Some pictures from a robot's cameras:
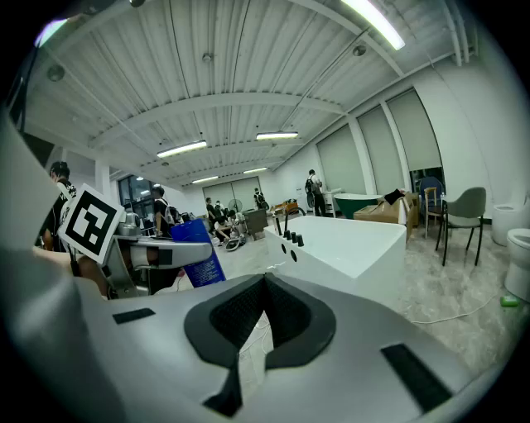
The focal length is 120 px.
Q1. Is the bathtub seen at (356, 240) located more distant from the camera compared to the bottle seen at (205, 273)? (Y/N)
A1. Y.

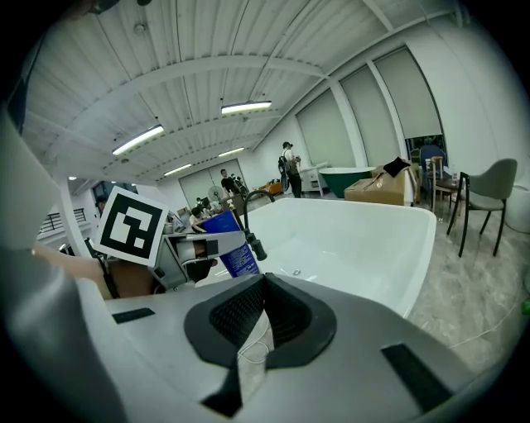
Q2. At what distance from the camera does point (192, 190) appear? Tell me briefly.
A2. That's 4.97 meters.

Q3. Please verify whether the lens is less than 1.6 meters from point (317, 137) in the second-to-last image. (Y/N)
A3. N.

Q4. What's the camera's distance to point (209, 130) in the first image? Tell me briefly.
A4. About 2.49 meters.

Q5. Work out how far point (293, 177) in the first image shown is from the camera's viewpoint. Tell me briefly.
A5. That's 5.84 meters.

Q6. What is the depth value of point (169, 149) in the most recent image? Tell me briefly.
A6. The camera is 3.08 meters from point (169, 149) in the most recent image.

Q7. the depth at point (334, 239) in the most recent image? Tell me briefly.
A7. Estimated at 0.93 meters.

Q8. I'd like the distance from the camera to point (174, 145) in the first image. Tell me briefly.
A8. 2.57 meters.

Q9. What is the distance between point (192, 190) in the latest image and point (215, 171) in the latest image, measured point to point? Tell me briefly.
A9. Looks like 1.35 meters.

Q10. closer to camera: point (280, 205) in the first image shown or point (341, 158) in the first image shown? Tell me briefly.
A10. Point (341, 158) in the first image shown is in front.

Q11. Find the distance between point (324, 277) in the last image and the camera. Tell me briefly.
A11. Approximately 0.81 meters.

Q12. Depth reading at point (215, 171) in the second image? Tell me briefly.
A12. I'd estimate 5.07 meters.

